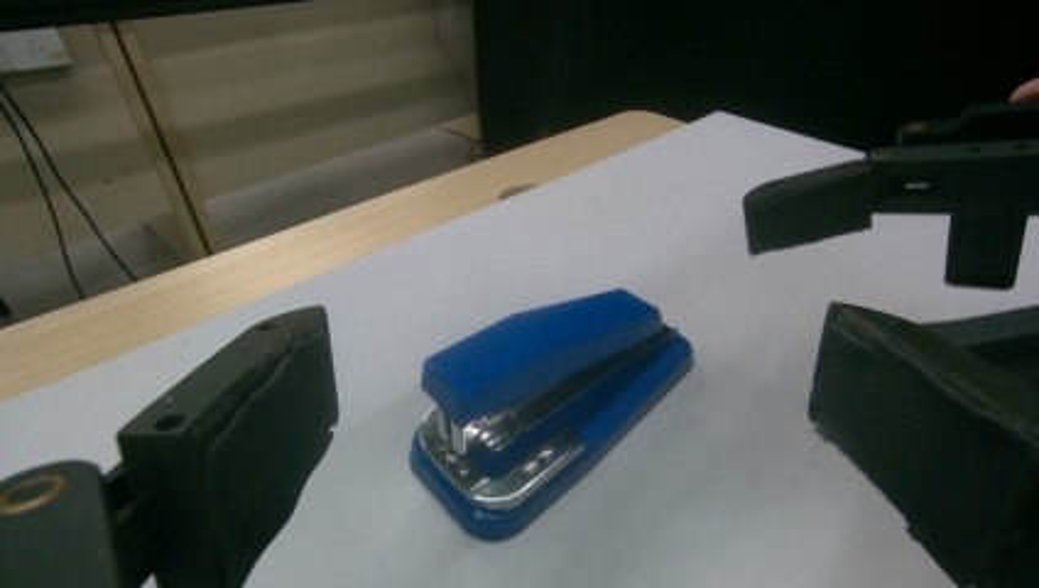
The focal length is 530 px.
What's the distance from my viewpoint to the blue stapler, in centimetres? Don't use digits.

nineteen centimetres

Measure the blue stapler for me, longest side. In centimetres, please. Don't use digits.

eleven centimetres

